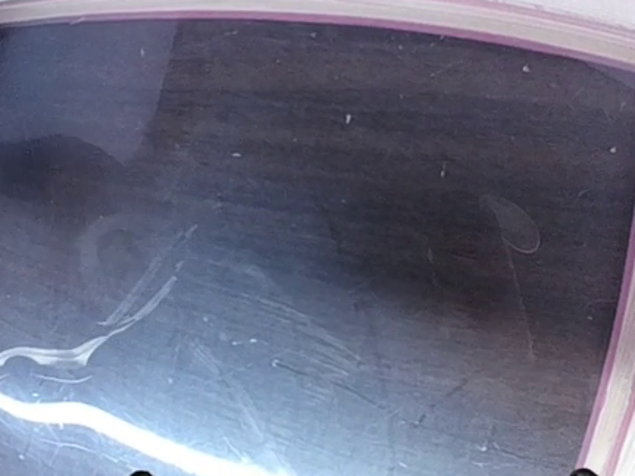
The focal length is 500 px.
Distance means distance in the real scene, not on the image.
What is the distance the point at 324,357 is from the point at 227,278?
4.3 centimetres

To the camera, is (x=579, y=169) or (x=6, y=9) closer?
(x=579, y=169)

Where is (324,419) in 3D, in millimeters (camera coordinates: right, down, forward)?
(2, 61, 162)

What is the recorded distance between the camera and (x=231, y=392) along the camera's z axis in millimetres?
170

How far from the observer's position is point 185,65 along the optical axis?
6.93 inches

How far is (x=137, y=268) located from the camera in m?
0.180

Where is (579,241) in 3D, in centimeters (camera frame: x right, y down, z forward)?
(8.2, 0.1, 14.2)

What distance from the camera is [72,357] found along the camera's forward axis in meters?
0.188

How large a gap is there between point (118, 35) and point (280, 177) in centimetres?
9.6

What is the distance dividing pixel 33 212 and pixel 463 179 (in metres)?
0.176

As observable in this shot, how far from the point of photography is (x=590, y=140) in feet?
0.464

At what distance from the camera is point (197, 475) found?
173 mm

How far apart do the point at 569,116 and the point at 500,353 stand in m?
0.080

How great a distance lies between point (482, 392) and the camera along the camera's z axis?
14.9cm

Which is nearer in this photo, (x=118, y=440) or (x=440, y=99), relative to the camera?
(x=440, y=99)

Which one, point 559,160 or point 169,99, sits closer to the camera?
point 559,160

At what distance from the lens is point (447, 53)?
15.3 cm

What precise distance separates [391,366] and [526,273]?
0.172ft

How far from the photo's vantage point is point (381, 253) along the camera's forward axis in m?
0.158

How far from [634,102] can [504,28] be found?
0.050 metres

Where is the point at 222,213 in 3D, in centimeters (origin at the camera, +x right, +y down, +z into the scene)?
(-3.3, -0.8, 17.1)
